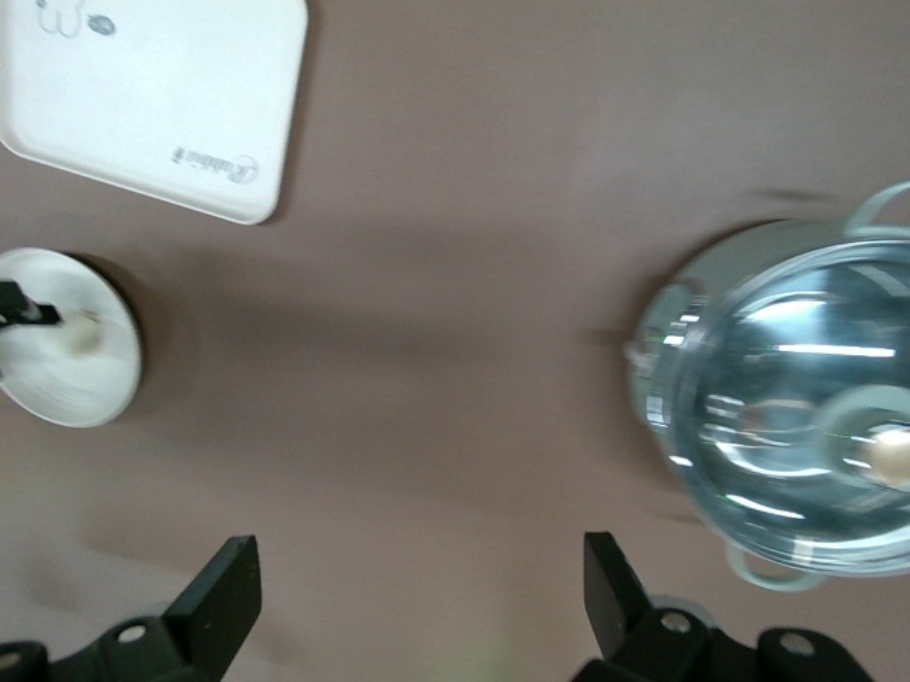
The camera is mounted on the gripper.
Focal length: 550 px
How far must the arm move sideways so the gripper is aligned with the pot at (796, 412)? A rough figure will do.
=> right 29 centimetres
